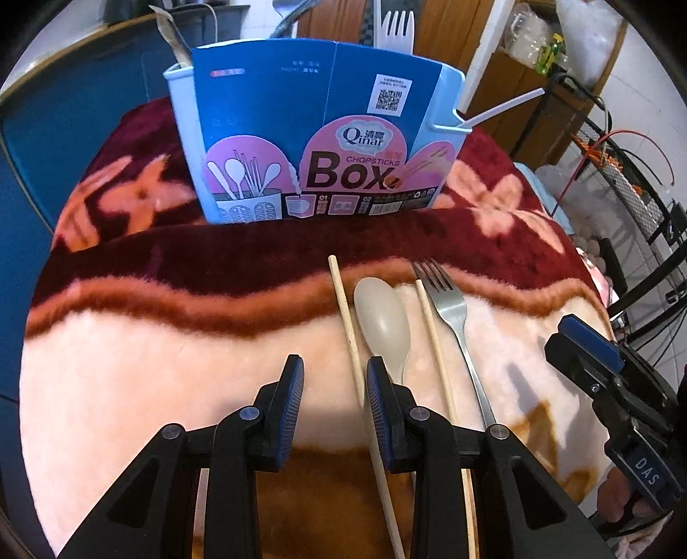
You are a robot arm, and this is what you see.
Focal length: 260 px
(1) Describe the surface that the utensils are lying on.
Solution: A soft, fuzzy patterned blanket
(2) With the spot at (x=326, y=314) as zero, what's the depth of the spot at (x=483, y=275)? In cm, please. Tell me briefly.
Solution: About 3.2 cm.
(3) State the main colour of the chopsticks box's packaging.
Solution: The packaging is mainly blue.
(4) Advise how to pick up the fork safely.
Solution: Grip it by the handle, away from the tines
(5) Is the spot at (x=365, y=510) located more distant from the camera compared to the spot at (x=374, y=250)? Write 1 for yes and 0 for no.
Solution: 0
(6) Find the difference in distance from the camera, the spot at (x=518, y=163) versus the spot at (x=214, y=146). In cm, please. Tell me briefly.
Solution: Depth difference is 31.3 cm.
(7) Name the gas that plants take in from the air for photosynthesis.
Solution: Carbon dioxide
